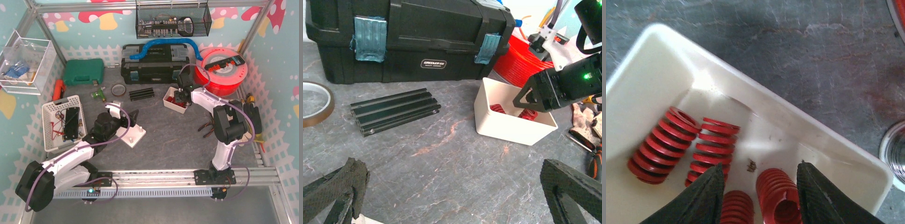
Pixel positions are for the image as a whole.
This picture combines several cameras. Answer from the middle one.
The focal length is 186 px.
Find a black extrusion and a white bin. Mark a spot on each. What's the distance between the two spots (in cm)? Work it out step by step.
Black extrusion: pixel (394, 112), depth: about 31.7 cm
White bin: pixel (508, 126), depth: about 34.7 cm
Gap in the image plane: about 20.6 cm
Depth gap = 34.7 - 31.7 = 3.0 cm
Straight-line distance = sqrt(gap in the image plane^2 + depth gap^2) = sqrt(20.6^2 + 3.0^2) = 20.8 cm
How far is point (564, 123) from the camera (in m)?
0.513
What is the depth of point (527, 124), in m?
0.340
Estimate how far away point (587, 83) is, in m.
0.263
